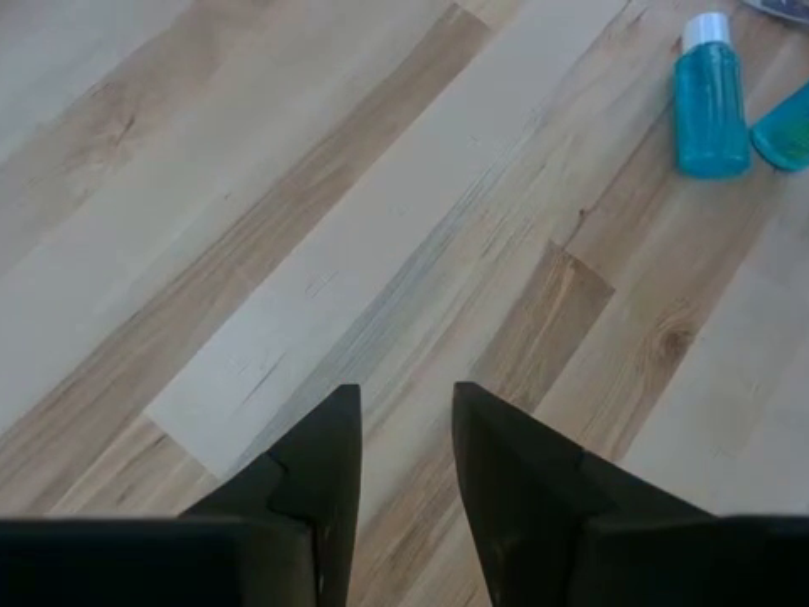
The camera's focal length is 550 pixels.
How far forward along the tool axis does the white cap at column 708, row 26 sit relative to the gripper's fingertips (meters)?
0.229 meters

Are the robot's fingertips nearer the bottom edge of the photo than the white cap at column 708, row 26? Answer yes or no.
yes

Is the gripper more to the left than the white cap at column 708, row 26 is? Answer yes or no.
yes

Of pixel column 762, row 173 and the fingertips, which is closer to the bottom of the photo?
the fingertips

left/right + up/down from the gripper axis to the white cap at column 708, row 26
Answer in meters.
right: 0.175 meters, then up: 0.099 meters

